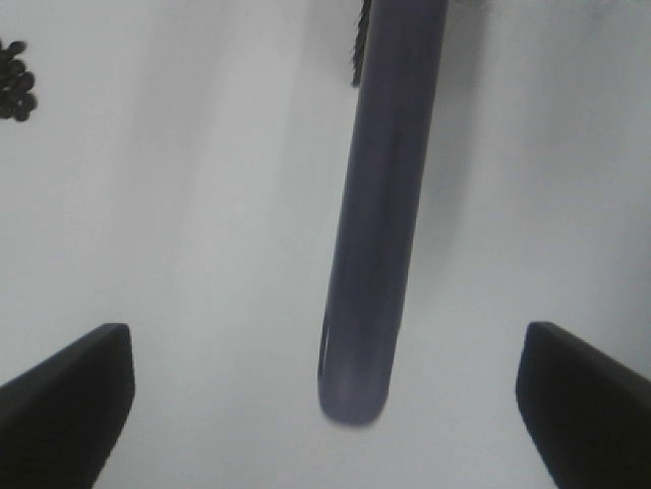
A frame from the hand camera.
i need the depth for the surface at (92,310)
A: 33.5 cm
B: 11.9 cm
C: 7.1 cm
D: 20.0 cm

A: 33.5 cm

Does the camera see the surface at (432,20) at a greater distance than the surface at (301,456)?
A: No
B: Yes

A: No

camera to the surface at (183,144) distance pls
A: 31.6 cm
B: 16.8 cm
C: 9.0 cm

A: 31.6 cm

